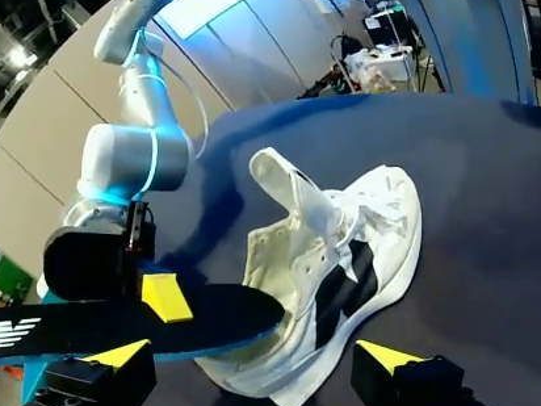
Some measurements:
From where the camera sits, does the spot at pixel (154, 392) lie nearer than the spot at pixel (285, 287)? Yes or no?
no
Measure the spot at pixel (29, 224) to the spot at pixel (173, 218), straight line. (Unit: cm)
about 216.7 centimeters
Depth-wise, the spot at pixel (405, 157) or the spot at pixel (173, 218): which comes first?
the spot at pixel (405, 157)
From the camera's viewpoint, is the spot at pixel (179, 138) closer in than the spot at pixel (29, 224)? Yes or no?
yes
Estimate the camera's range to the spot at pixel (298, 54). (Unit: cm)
about 247.7 centimeters
